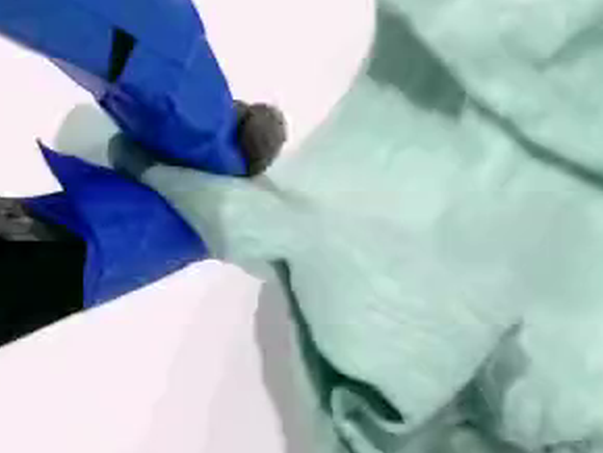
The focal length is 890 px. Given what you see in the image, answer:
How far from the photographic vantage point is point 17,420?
238mm

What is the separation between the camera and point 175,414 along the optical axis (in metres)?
0.207

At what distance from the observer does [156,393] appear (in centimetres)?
21.4

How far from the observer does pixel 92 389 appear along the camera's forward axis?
22.7cm

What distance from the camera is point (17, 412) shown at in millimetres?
239

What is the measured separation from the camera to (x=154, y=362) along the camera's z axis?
0.219m

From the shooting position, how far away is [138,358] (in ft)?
0.729
